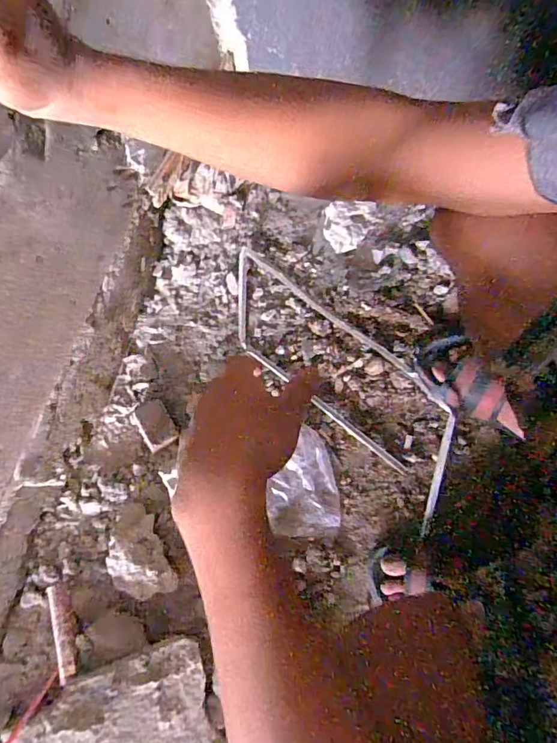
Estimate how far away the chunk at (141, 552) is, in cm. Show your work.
Edges: (127, 503), (161, 594)
True span ≈ 13.4 cm
Apparent span = √((161 - 127)² + (594 - 503)²) = 97 px
Focal length ≈ 460 px
Distance from the camera = focal length × true span / apparent span = 460 × 13.4 / 97 = 63.5 cm
